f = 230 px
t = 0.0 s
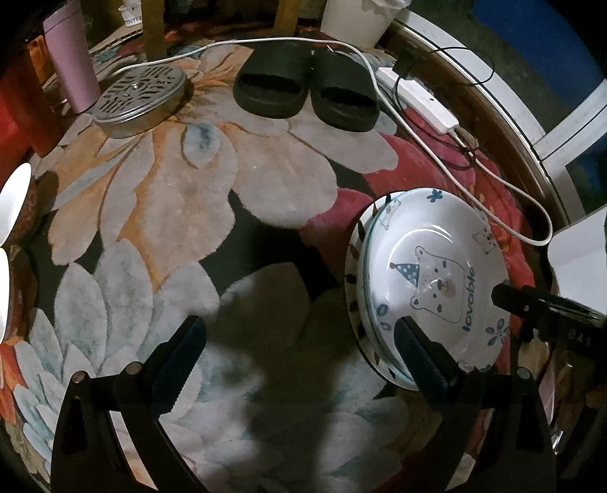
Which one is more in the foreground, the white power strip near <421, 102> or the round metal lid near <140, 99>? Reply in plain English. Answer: The round metal lid, by the look of it.
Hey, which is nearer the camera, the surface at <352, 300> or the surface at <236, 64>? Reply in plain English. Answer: The surface at <352, 300> is closer.
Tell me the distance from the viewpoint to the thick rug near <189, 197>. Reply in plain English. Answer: Around 19.8cm.
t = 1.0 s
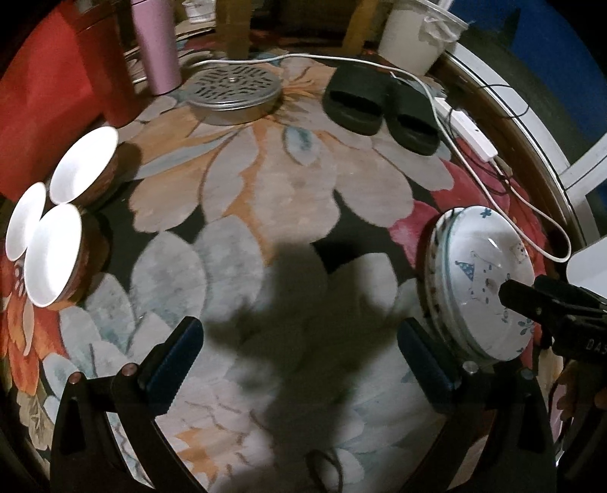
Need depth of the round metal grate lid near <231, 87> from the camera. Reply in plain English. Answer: 24.7cm or so.
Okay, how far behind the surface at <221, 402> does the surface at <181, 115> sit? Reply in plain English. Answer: My estimate is 10.1cm.
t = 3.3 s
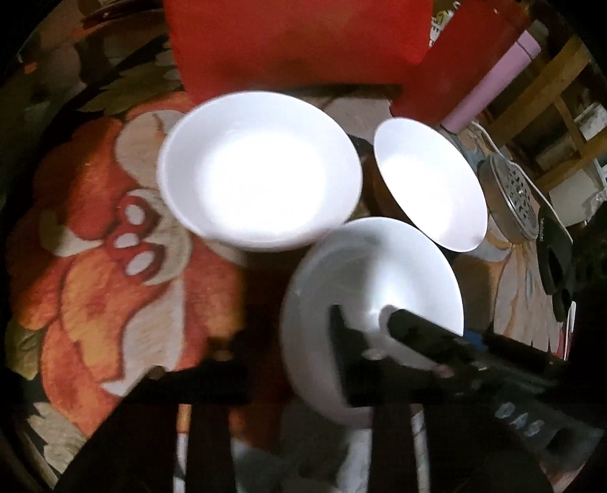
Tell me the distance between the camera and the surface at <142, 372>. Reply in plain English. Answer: Somewhere near 10.6cm.
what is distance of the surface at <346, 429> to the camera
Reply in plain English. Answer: Its depth is about 12.4cm.
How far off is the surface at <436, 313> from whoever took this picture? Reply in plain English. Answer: Looks like 12.3cm.
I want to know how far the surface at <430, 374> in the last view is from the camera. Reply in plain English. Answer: 6.2cm or so.
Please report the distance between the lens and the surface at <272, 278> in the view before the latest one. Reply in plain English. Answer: Roughly 20.9cm.
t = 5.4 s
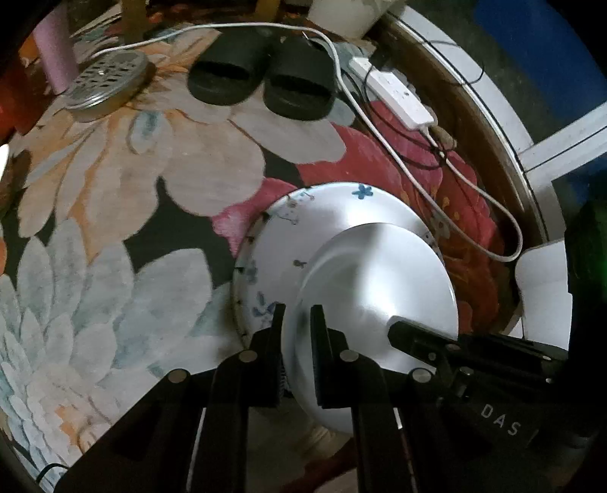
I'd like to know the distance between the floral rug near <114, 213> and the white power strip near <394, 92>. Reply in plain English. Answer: Somewhere around 44.5cm.
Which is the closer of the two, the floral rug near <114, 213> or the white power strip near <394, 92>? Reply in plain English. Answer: The floral rug is closest.
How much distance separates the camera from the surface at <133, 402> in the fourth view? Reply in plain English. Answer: 13.8cm or so.
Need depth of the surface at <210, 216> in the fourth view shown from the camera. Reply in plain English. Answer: Approximately 20.3cm.
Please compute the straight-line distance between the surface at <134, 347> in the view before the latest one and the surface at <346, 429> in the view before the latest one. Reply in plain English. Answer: Somewhere around 14.9cm.
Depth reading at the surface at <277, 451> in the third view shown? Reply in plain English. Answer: The depth is 11.0cm.
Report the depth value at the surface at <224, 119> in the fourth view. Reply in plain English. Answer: Around 23.0cm.
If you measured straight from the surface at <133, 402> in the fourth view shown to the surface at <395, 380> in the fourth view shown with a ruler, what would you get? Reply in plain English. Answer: I'd say 22.0cm.
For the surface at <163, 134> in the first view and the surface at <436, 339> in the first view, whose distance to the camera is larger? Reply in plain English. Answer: It would be the surface at <163, 134> in the first view.
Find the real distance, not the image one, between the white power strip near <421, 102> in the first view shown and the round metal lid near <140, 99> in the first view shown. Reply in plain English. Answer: Close to 43.9cm.
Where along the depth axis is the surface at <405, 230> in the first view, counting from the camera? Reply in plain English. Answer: Roughly 20.1cm from the viewpoint.
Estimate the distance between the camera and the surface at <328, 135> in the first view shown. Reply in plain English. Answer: Estimated at 26.1cm.
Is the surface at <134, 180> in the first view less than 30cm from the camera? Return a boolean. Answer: true
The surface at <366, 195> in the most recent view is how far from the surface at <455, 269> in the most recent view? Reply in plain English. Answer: Around 20.5cm.
